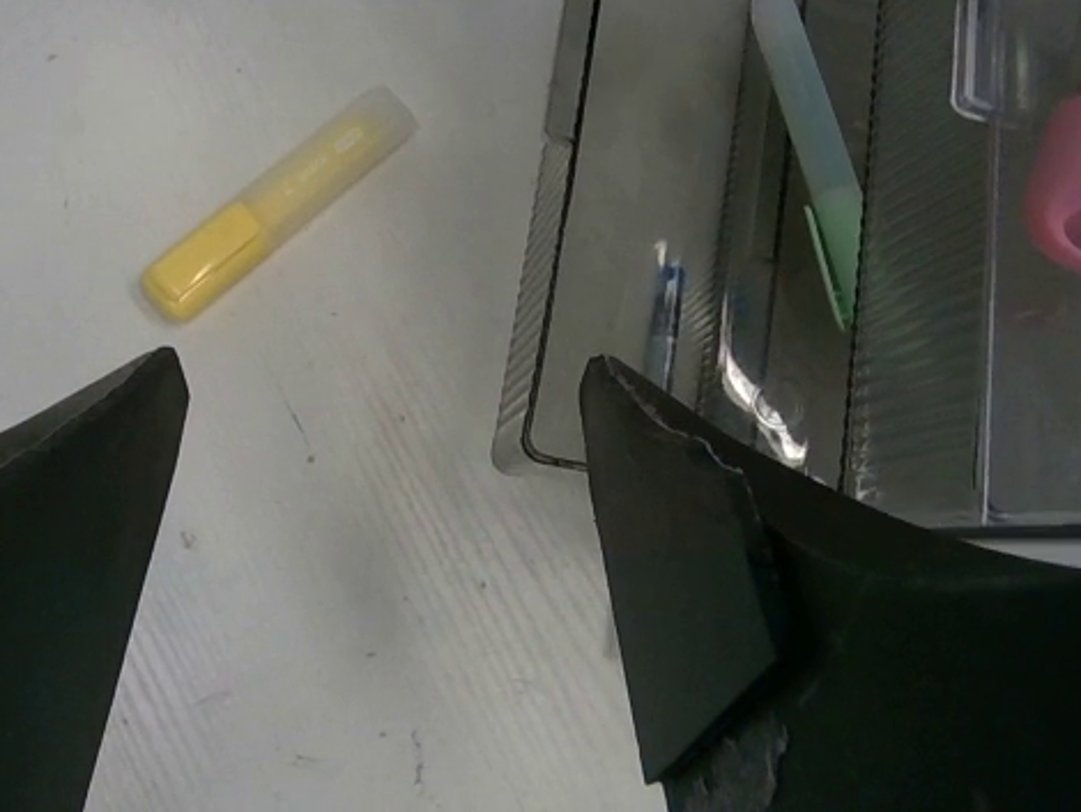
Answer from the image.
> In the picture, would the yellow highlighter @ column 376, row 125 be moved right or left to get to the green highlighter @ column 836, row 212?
right
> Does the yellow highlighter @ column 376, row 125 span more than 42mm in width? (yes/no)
No.
